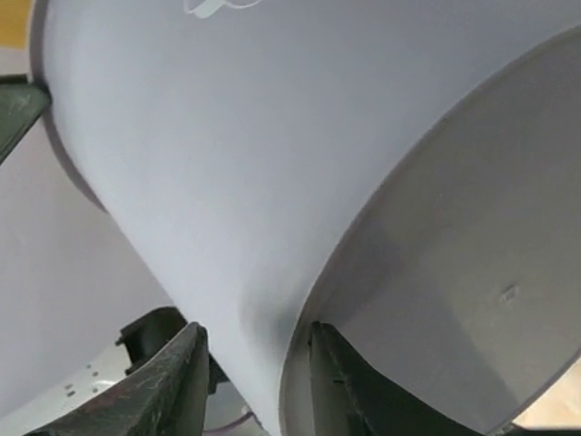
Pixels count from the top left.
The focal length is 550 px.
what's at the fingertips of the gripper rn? The dark fingers are at the curved edge of a big, smooth grey object, one on either side of it.
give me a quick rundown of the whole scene A large smooth grey rounded object, which looks like a container, fills most of the view at a tilt, with dark gripper fingers at the bottom. A dark green piece and a patch of yellow-orange show at the upper left, against a pale background. A small white shape with a thin loop is cut off at the top edge.
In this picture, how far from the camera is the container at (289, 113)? Maybe 153 millimetres.
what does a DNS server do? It translates domain names into IP addresses so computers can find each other on a network.
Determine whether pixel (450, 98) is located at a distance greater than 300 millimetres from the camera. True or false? False.
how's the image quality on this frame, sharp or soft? It's a bit soft and low on detail, with fairly even, muted lighting.
